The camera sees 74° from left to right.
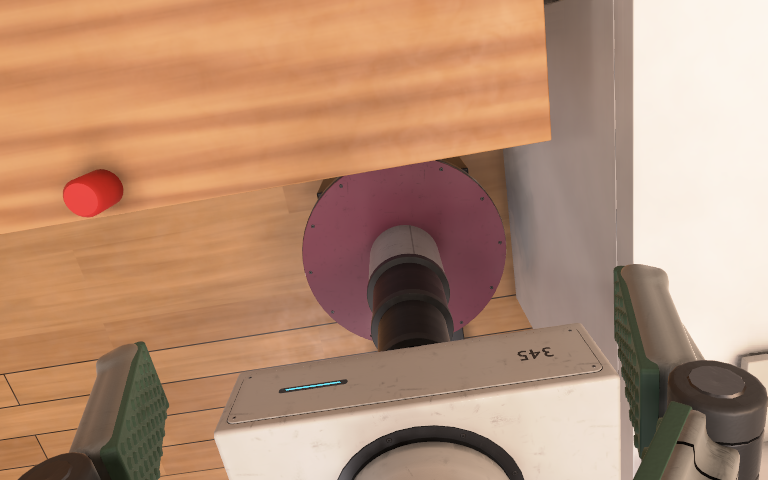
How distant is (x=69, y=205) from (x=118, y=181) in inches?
2.30

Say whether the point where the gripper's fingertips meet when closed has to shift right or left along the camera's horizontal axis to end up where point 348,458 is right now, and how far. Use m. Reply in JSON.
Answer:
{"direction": "left", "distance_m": 0.033}

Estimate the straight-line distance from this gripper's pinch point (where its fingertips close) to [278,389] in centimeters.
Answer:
40.3

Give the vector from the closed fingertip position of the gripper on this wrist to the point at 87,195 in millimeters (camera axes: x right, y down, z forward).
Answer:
(-317, -77, 393)

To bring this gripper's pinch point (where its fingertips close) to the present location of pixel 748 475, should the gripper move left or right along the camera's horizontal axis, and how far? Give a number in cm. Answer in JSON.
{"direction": "right", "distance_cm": 6.8}

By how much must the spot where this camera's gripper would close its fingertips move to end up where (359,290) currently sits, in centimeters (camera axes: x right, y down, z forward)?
(-5.7, 9.0, 105.5)

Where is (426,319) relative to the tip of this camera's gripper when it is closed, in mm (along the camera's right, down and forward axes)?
(68, 95, 644)

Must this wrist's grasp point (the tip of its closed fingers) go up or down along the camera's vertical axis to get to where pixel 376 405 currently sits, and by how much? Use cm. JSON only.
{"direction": "down", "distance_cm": 12.5}

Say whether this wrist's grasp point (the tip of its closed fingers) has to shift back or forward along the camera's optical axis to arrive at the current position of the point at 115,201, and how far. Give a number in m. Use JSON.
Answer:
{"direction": "forward", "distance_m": 0.431}

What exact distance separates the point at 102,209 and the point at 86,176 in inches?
1.54

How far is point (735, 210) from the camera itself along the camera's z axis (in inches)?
24.84

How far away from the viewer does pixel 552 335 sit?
531mm

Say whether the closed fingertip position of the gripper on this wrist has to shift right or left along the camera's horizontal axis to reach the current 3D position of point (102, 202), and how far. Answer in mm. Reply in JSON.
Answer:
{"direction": "left", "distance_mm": 305}

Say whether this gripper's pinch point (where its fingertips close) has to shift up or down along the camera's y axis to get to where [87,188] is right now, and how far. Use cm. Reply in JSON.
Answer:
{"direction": "up", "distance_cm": 8.5}

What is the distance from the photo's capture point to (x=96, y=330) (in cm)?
154.2

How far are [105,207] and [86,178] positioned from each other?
36mm

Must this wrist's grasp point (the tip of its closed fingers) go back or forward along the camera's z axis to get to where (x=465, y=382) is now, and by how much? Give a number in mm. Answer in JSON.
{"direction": "forward", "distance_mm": 328}

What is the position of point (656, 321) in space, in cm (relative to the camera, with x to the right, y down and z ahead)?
(6.3, 1.9, 11.7)

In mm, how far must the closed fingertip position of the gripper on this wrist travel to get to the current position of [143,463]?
70

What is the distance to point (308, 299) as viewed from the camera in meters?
1.509
